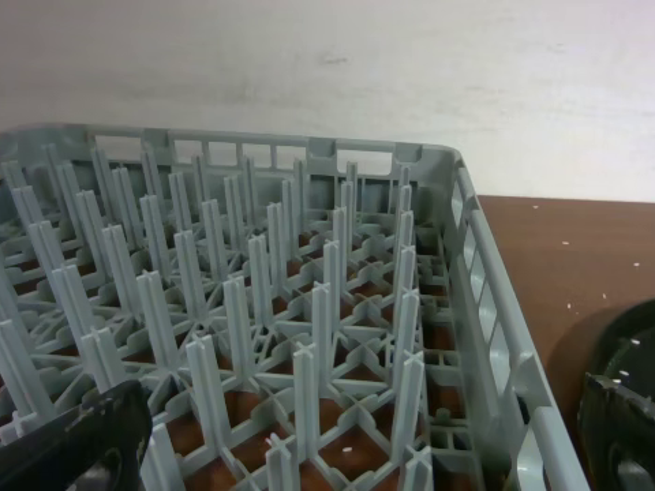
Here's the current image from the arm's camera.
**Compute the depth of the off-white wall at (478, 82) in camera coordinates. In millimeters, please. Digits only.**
542

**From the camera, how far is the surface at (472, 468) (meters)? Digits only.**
0.248

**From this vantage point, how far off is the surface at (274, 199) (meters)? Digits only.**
0.509

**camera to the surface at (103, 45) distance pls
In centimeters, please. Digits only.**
56.6

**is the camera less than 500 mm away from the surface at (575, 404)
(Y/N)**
Y

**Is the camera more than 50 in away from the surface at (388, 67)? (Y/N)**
N

